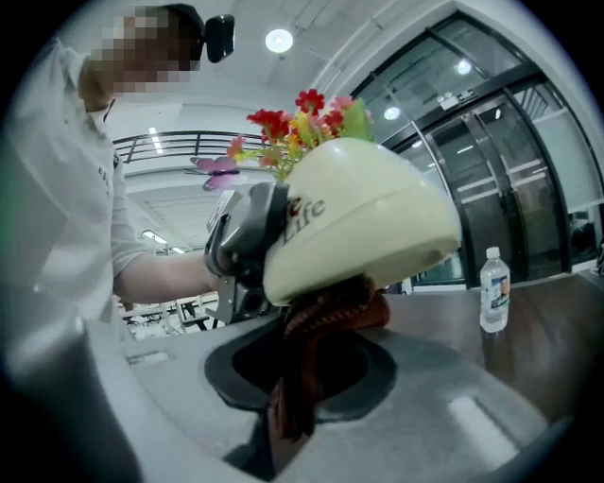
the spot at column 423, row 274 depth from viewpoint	2204 millimeters
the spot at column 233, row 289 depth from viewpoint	129 millimeters
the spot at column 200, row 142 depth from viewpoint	1974 millimeters
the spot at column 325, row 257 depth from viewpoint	85 millimeters
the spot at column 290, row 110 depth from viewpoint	2977 millimeters
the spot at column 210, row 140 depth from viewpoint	2058 millimeters
